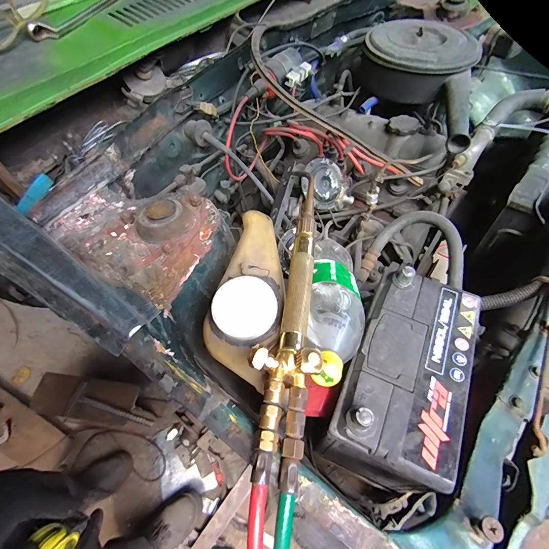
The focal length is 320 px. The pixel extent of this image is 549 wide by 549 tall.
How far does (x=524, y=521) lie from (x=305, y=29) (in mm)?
987

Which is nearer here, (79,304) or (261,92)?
(79,304)

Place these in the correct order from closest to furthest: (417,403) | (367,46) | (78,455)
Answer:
(417,403), (367,46), (78,455)

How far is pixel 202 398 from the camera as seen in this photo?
0.30 metres

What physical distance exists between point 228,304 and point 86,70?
475 mm

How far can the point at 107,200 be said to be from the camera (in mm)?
502

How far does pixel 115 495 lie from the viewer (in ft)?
3.65

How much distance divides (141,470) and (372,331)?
3.827 ft

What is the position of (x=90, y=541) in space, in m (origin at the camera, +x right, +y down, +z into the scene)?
(-0.223, 0.324, 0.387)

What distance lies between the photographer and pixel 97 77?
1.727ft

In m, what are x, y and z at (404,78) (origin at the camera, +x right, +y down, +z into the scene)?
(0.291, -0.440, 0.717)

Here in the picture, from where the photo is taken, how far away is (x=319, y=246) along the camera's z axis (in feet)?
1.88

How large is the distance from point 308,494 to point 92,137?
671 millimetres

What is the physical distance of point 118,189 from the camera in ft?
1.85

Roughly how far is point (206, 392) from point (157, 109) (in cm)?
48.0

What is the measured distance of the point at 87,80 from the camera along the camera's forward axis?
20.45 inches

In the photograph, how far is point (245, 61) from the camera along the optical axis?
64.4 centimetres

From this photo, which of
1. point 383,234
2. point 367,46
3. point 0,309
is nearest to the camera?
point 383,234

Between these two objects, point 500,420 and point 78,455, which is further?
point 78,455

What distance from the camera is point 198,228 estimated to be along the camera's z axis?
1.409ft

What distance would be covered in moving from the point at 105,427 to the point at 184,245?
115.2cm

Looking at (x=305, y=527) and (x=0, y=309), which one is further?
(x=0, y=309)

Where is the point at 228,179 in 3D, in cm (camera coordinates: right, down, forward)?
(-11.4, -23.3, 78.5)
